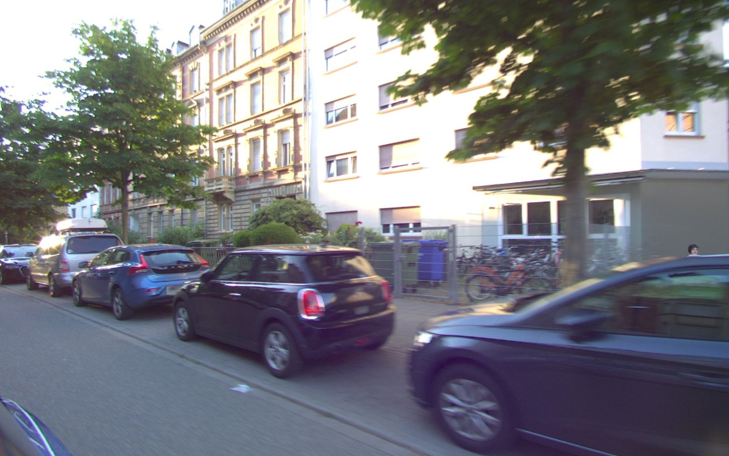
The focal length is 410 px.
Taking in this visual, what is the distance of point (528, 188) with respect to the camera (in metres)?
13.7

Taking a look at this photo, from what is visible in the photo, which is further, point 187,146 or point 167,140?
point 187,146

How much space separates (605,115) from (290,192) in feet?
66.1

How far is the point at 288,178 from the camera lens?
23.6m

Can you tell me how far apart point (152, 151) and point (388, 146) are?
981 cm

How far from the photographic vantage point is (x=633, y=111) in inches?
159

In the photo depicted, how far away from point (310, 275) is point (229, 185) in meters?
24.2

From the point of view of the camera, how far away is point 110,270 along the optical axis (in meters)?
8.15

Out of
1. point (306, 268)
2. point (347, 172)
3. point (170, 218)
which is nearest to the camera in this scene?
point (306, 268)

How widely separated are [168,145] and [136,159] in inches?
62.4

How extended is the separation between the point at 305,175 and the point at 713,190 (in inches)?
681

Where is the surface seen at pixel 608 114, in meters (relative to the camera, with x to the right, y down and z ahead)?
(2.49, -1.12, 4.19)

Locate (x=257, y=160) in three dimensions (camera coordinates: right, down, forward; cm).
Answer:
(-680, -417, 2607)

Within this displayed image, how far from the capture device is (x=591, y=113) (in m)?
4.31

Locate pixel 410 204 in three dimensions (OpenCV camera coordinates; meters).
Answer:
(2.01, -1.00, 17.98)

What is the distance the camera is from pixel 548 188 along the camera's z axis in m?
13.4

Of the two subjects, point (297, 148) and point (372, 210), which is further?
point (297, 148)

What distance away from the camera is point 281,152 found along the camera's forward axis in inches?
962

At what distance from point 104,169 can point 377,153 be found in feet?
36.2

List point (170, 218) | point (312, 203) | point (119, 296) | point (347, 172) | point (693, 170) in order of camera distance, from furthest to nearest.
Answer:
1. point (170, 218)
2. point (312, 203)
3. point (347, 172)
4. point (693, 170)
5. point (119, 296)

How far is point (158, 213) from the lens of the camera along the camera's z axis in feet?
115

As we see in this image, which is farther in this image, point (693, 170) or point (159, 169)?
point (159, 169)

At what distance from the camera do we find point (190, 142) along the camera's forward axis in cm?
1349
